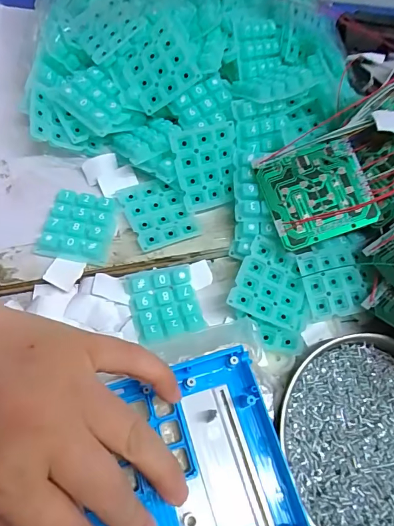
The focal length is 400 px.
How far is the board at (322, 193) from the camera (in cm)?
29.4
